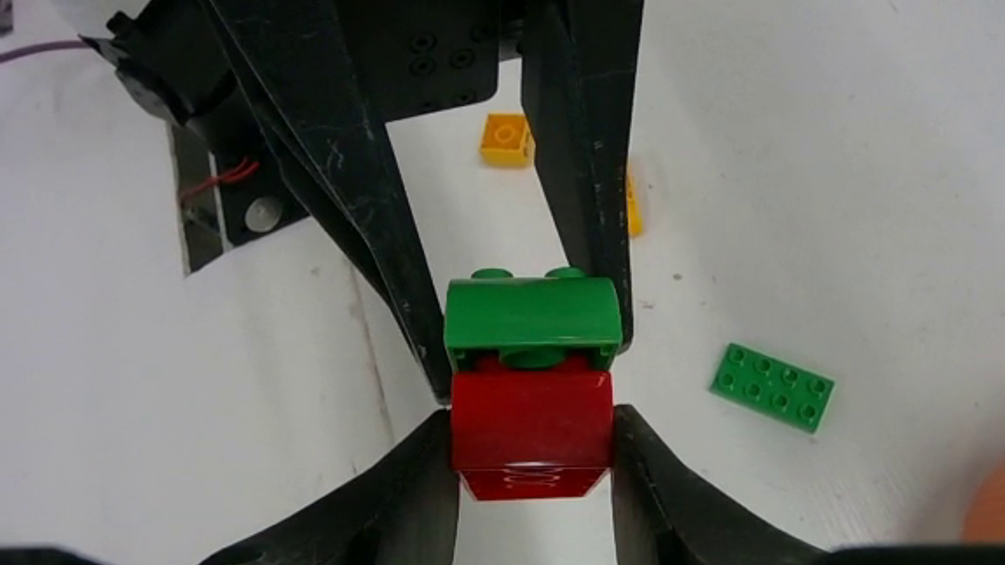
The small yellow lego at (506, 142) is not as close as the green lego at (761, 382) to which side edge of the photo, left or right? Right.
If a divider were set up midway between the green lego at (761, 382) and the small yellow lego at (506, 142), which compartment would the green lego at (761, 382) end up in, from the camera's view: right or left? Right.
